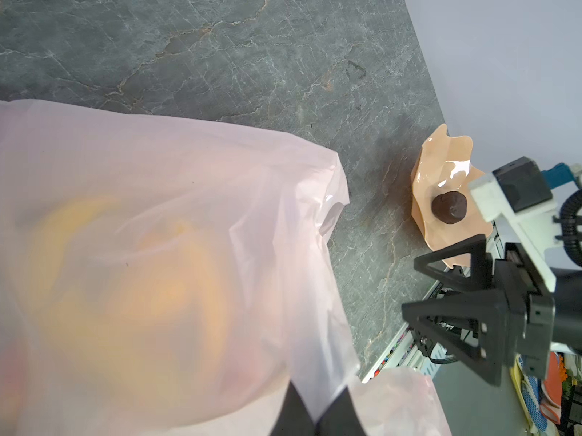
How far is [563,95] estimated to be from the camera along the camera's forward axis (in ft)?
1.375

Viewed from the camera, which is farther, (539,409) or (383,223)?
(539,409)

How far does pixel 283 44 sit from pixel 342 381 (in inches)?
15.63

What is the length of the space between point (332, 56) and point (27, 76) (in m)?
0.362

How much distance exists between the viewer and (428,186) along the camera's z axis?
0.480 metres

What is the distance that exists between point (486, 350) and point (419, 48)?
0.589 metres

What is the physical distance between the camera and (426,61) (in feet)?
1.747

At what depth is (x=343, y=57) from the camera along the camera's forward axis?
0.405m

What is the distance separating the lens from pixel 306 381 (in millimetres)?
78

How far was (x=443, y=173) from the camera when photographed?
0.491 m

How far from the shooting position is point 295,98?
0.355 metres

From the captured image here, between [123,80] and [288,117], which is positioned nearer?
[123,80]

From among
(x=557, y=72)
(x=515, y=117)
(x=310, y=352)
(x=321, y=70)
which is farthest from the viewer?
(x=515, y=117)

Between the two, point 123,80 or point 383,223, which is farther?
point 383,223

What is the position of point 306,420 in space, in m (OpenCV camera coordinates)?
(0.004, 0.051, 0.067)

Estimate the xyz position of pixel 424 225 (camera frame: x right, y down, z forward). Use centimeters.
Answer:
(21.8, 1.2, 38.1)

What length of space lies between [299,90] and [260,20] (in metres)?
0.097

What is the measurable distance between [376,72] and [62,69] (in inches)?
17.22

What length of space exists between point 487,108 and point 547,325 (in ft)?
1.745

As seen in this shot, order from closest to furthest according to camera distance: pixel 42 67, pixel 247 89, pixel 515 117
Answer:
pixel 42 67, pixel 247 89, pixel 515 117

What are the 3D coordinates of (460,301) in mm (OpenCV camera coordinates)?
(130, 59, 178)

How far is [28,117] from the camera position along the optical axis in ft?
0.737

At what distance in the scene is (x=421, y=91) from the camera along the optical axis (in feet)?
1.670
